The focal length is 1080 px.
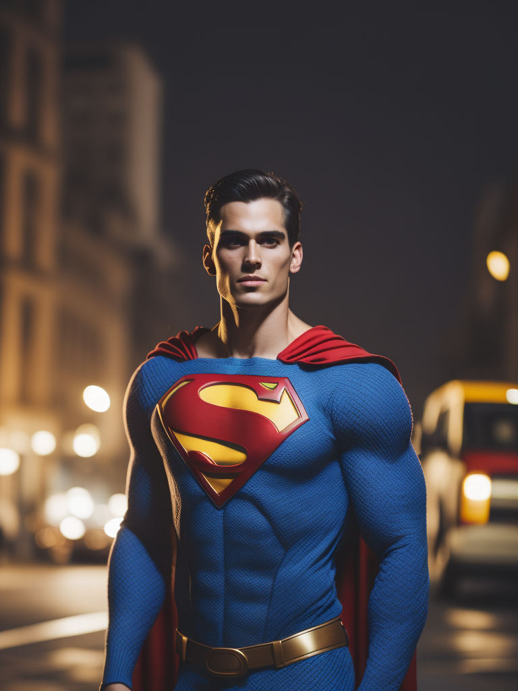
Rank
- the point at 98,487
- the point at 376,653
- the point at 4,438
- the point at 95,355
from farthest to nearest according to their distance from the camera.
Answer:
the point at 95,355
the point at 4,438
the point at 98,487
the point at 376,653

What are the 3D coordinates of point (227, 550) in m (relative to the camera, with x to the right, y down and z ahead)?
(-0.08, 0.53, 2.79)

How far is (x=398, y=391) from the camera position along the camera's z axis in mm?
2795

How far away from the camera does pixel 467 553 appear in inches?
479

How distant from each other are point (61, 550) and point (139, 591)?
22157 millimetres

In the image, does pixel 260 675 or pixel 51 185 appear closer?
pixel 260 675

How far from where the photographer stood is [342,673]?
2762 mm

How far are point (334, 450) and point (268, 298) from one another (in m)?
0.45

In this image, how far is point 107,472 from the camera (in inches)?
2675

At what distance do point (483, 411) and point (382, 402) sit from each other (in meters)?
10.7

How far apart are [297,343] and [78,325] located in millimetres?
71911

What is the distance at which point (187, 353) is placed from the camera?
3.06 metres

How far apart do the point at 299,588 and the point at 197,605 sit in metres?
0.29

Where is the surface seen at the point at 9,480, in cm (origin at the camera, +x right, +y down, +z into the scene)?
(-1109, 597, 4791)

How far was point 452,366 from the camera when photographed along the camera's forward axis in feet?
202

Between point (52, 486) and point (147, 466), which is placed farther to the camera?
point (52, 486)

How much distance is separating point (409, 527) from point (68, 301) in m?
70.9

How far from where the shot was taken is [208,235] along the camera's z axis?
308 centimetres

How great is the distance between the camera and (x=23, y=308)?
2000 inches

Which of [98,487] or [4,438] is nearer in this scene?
[98,487]

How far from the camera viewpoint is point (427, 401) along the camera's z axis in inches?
660

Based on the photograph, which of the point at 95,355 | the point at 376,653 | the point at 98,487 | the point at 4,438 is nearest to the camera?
the point at 376,653

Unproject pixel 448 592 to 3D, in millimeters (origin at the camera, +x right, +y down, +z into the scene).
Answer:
(2334, 3030, 13273)
